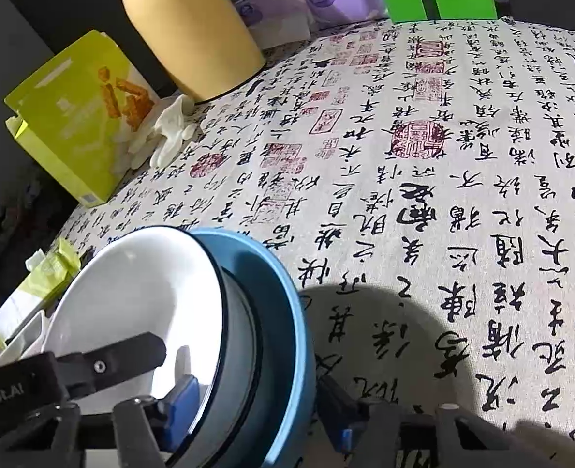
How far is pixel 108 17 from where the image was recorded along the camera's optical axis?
2132 mm

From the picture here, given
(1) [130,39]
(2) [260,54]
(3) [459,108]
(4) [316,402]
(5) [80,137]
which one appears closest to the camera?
(4) [316,402]

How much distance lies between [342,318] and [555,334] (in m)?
0.121

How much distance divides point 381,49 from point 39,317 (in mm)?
520

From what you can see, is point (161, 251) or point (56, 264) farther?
point (56, 264)

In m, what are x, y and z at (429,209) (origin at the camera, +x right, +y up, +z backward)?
(0.093, 0.019, -0.224)

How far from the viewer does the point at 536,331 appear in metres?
0.146

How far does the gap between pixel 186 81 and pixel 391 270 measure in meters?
0.440

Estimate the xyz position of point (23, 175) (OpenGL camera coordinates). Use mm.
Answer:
(-1747, 486, -1938)

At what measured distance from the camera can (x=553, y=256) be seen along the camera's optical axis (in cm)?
16.7

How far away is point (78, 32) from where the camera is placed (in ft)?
6.872

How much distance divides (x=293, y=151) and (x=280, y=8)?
39.0cm

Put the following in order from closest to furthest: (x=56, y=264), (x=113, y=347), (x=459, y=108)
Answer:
(x=113, y=347) → (x=459, y=108) → (x=56, y=264)

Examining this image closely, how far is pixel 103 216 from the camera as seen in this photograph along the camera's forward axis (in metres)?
0.415

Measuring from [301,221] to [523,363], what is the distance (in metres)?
0.175

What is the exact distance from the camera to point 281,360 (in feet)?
0.400

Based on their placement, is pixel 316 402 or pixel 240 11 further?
pixel 240 11

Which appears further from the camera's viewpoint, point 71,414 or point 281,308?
point 281,308

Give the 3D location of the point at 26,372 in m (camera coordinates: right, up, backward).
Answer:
(-0.098, -0.048, -0.101)

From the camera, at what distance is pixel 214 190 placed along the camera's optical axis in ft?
1.101

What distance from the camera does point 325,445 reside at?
15.0cm

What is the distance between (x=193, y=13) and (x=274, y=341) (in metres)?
0.474

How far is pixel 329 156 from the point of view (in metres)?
0.303
